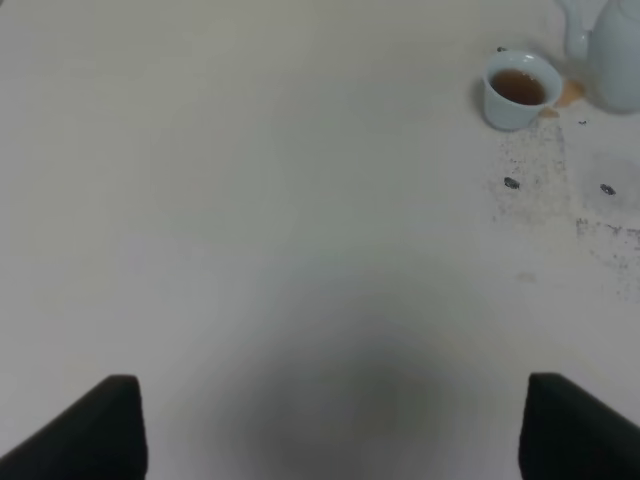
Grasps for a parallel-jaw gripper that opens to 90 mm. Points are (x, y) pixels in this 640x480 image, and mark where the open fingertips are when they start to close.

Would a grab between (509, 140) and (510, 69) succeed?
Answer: Yes

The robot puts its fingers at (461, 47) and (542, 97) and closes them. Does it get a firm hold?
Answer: No

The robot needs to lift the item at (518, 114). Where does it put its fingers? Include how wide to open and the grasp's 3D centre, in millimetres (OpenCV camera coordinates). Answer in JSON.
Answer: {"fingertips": [[463, 85], [555, 134]], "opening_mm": 80, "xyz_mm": [143, -105, 477]}

